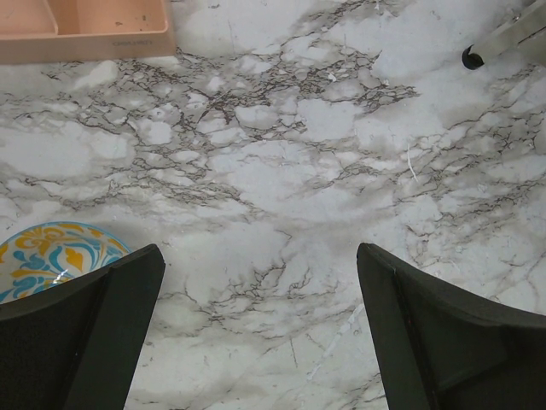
Check whether the floral bowl at pixel (x=49, y=254) lies right of the TCP. Answer yes or no.
Answer:
No.
How far ahead of your fingertips is the floral bowl at pixel (x=49, y=254), counting only the way the gripper faces in inches? Roughly is fine.
Answer:
3 inches.
